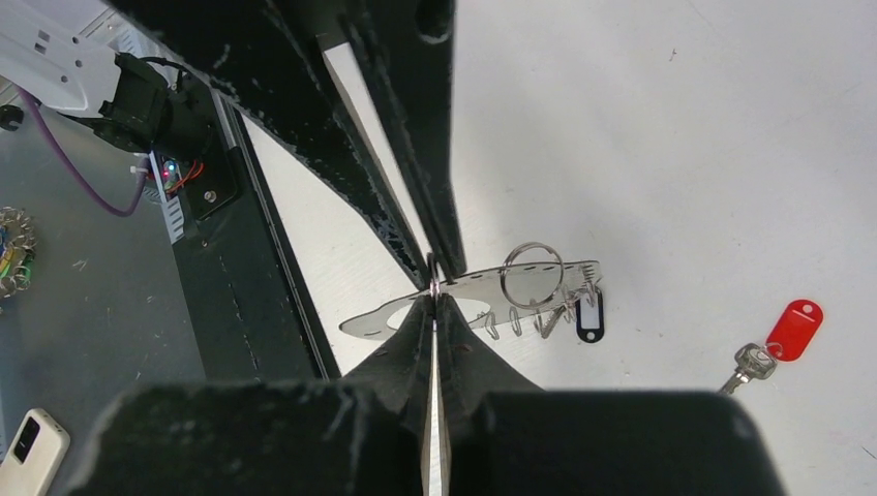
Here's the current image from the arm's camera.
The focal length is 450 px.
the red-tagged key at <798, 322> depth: 12.7 in
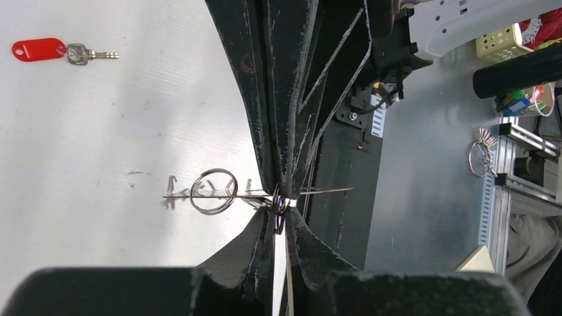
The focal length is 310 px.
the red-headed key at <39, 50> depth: 13.4 in
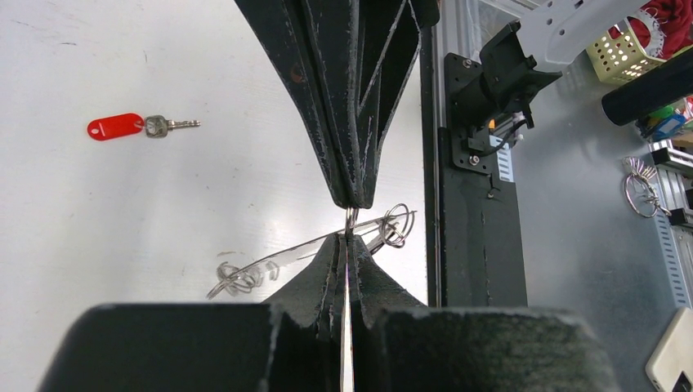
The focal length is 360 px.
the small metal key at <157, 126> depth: 14.3 in
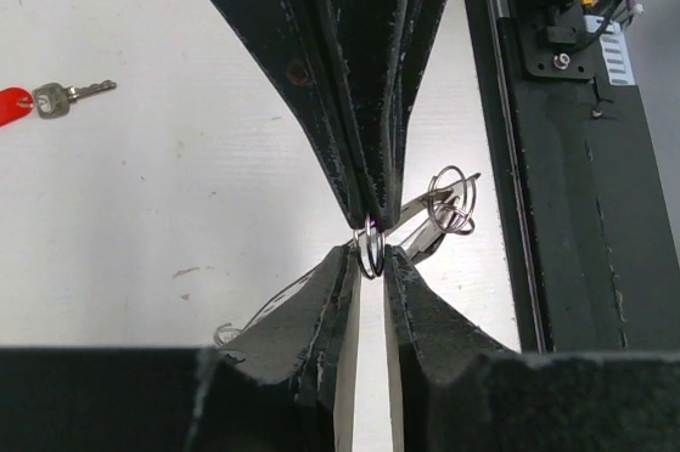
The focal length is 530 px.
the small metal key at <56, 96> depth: 14.1 in
